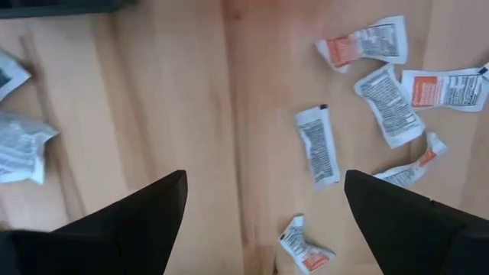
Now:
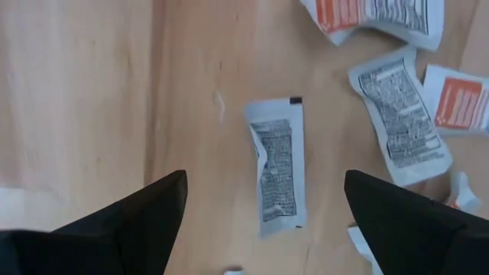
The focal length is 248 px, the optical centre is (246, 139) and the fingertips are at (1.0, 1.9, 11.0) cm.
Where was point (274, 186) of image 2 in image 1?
[318, 160]
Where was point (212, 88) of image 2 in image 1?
[271, 107]
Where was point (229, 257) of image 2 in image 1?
[296, 208]
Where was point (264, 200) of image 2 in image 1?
[313, 170]
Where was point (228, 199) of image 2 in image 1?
[291, 173]
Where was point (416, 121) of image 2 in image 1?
[399, 107]
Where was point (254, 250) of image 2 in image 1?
[310, 201]
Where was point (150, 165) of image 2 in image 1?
[238, 161]
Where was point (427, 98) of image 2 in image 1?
[404, 91]
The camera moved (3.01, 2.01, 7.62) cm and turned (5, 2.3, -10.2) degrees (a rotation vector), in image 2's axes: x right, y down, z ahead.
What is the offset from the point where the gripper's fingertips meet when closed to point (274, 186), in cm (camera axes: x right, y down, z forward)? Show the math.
In image 1: (318, 160)
Lens distortion: small
With the camera's turn undone = (318, 160) rotated by (-5, -2.3, 10.2) degrees = (301, 193)
Shift in x = 301 − 274 = 27 px
Pixels from centre = 301 − 246 = 55 px
Depth = (focal length × move right − pixels from centre × move ahead) ÷ shift = (248 × 3.01 − 55 × 7.62) ÷ 27 = (746.48 − 419.1) ÷ 27 = 327.38 ÷ 27 = 12.1 cm
Right of the camera = (x − centre x) × depth ÷ focal length = (274 − 246) × 12.1 ÷ 248 = 1.4 cm
Down from the camera = (y − centre y) × depth ÷ focal length = (186 − 139) × 12.1 ÷ 248 = 2.3 cm
Offset = (right, down, depth) − fingertips = (1.4, 2.3, 12.1) − (1.0, 1.9, 11.0) = (0.4, 0.4, 1.1) cm
Between the fingers? maybe
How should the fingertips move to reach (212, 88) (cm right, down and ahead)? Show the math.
In image 1: (271, 107)
Lens distortion: small
With the camera's turn undone = (271, 107) rotated by (-5, -2.3, 10.2) degrees = (264, 133)
Shift in x = 264 − 212 = 52 px
Pixels from centre = 264 − 246 = 18 px
Depth = (focal length × move right − pixels from centre × move ahead) ÷ shift = (248 × 3.01 − 18 × 7.62) ÷ 52 = (746.48 − 137.16) ÷ 52 = 609.32 ÷ 52 = 11.7 cm
Right of the camera = (x − centre x) × depth ÷ focal length = (212 − 246) × 11.7 ÷ 248 = -1.6 cm
Down from the camera = (y − centre y) × depth ÷ focal length = (88 − 139) × 11.7 ÷ 248 = -2.4 cm
Offset = (right, down, depth) − fingertips = (-1.6, -2.4, 11.7) − (1.0, 1.9, 11.0) = (-2.6, -4.3, 0.7) cm
Between the fingers? no
